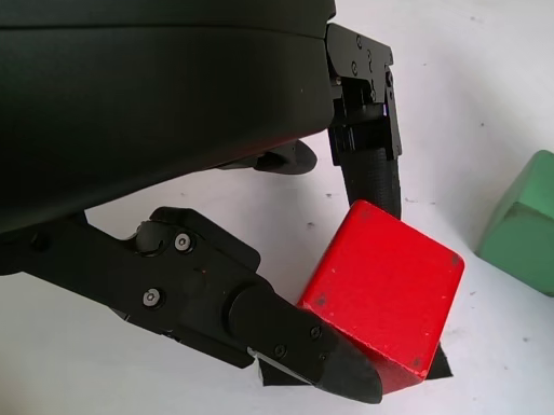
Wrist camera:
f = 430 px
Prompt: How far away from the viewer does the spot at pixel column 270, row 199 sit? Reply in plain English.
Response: Its depth is about 23.9 cm.

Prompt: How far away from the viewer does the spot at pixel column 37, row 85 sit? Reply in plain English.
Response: Its depth is about 4.9 cm.

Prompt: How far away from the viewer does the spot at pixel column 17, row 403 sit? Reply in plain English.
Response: Its depth is about 17.1 cm.

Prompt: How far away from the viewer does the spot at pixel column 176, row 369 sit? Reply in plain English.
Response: Its depth is about 18.4 cm.

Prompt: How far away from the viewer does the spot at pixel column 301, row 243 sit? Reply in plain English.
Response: Its depth is about 22.5 cm.

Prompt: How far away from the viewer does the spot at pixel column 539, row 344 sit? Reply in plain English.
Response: Its depth is about 20.8 cm.

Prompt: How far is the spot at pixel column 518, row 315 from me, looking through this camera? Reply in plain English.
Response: 21.6 cm, roughly.

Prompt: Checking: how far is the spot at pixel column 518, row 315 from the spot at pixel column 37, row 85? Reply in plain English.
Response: Looks like 23.9 cm.

